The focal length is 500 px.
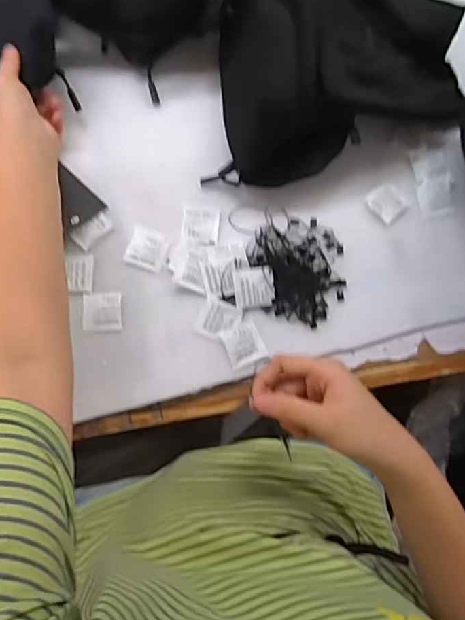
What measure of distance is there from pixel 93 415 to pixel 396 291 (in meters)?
0.342

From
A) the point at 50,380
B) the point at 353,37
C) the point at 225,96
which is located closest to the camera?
the point at 50,380

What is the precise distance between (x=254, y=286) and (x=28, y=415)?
0.954 feet

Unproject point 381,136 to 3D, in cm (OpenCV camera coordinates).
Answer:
(16.6, -19.3, 56.9)

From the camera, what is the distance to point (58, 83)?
54.0cm

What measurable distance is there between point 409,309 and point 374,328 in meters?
0.046

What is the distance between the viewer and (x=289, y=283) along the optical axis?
521 mm

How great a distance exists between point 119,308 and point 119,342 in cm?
3.5

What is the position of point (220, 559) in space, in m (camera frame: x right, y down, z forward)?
(-0.009, 0.183, 0.364)

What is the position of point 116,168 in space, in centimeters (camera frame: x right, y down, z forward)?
(-12.6, -15.3, 55.0)

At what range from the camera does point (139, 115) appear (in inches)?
22.19

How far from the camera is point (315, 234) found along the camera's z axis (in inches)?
21.47

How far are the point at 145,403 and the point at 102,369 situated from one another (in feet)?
0.179

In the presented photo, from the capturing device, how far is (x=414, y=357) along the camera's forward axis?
531 mm

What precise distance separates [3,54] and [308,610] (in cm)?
54.9

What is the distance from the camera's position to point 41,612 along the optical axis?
217mm

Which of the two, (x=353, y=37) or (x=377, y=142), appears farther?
(x=377, y=142)

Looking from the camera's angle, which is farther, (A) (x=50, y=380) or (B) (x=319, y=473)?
(B) (x=319, y=473)

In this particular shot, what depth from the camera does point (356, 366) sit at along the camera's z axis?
52.6cm

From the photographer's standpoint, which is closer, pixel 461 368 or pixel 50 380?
pixel 50 380

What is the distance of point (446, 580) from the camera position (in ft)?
1.256

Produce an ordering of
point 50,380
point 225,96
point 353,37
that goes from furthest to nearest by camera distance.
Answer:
point 225,96
point 353,37
point 50,380

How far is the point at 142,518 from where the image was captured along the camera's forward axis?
0.453 metres
